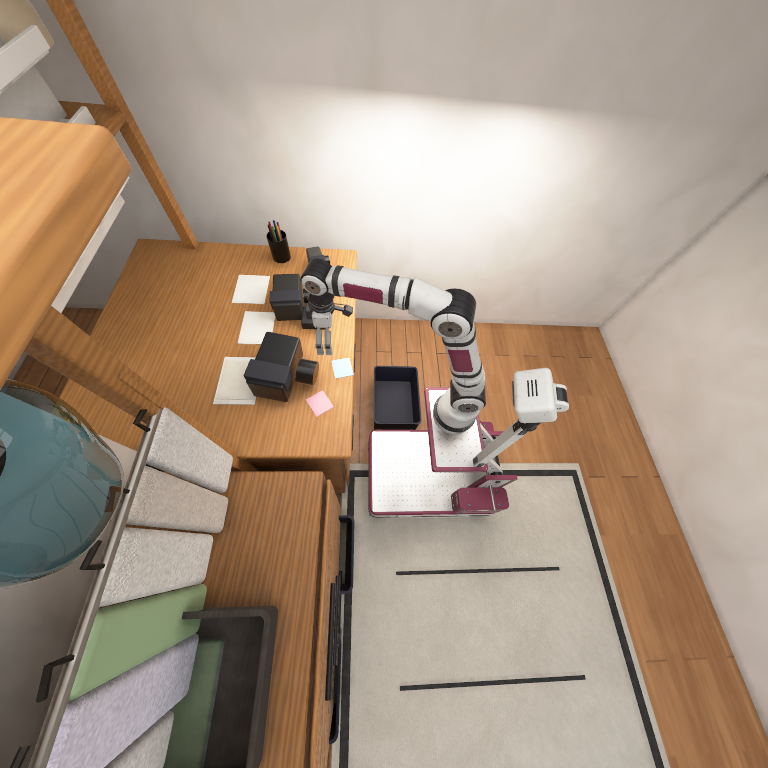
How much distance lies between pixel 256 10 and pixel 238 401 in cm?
149.7

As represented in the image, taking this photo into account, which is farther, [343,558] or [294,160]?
[343,558]

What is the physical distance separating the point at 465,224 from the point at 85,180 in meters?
2.108

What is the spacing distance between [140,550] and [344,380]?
854mm

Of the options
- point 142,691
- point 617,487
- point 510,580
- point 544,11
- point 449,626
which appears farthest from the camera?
point 617,487

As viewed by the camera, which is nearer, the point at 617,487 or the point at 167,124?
the point at 167,124

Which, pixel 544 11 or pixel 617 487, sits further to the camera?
pixel 617 487

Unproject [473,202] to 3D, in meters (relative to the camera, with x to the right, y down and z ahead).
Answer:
(0.537, -1.089, 1.891)

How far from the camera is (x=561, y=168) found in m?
1.729

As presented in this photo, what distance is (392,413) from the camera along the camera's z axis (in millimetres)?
2419

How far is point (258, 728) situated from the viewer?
29.95 inches

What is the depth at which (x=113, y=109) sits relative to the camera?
1.103m

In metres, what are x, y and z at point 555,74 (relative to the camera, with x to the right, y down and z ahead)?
(0.752, -1.357, 1.381)

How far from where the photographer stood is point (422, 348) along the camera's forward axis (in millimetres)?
2730

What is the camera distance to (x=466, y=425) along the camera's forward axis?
117.4cm

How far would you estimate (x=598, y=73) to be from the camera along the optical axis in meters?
1.381

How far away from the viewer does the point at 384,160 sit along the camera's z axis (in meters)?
1.675

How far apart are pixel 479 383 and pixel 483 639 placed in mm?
1719

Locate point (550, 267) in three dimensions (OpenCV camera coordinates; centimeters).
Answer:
(124.2, -86.9, 234.9)

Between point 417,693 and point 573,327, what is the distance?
3015mm

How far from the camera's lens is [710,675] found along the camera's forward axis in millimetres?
1837

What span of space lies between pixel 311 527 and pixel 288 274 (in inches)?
42.49

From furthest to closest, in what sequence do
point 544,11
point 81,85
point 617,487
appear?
point 617,487 → point 81,85 → point 544,11
